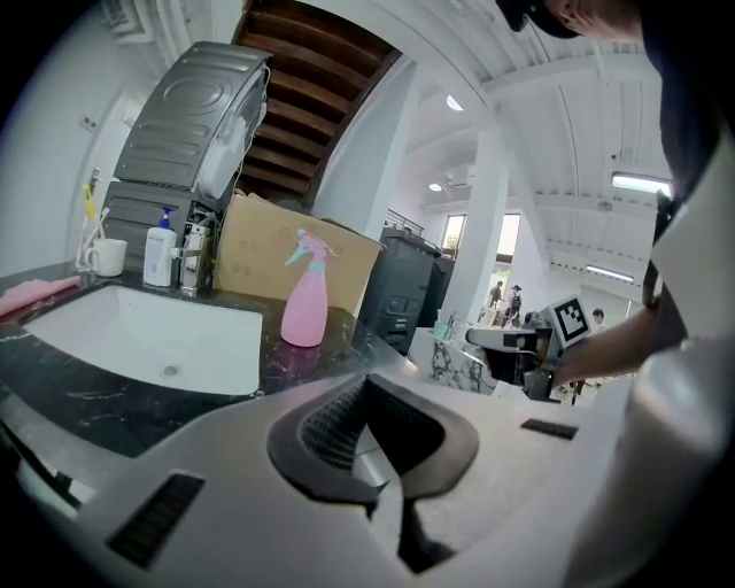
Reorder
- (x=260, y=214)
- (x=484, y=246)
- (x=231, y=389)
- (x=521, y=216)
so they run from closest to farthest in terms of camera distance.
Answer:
1. (x=231, y=389)
2. (x=260, y=214)
3. (x=484, y=246)
4. (x=521, y=216)

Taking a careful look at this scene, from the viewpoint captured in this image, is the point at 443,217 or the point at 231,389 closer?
the point at 231,389

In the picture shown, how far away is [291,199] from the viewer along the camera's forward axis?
2.08 metres

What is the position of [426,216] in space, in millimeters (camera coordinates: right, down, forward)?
(2187, -2814, 5912)

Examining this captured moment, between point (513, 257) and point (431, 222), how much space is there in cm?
321.9

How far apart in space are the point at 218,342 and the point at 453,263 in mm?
1658

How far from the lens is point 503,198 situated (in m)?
1.11

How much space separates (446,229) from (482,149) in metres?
5.49

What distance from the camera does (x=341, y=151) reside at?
1.68 metres

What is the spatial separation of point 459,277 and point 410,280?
420 millimetres

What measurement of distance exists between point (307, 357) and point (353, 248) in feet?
1.38

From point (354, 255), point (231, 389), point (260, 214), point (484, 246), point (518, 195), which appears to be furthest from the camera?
point (518, 195)

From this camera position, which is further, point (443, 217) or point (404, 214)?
point (443, 217)

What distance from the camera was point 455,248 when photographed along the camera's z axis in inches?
230.46

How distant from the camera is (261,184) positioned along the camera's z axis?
1826 mm

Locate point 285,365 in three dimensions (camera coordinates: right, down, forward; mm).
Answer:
(-120, 107, 228)

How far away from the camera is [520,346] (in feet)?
0.63

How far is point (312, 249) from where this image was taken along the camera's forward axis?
30.7cm

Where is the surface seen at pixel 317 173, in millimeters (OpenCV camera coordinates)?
(-604, -1441, 1820)

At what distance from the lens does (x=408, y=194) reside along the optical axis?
18.066ft

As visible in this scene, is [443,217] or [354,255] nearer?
[354,255]

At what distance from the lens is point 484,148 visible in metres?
1.15

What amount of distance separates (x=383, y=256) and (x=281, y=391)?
3.496 ft
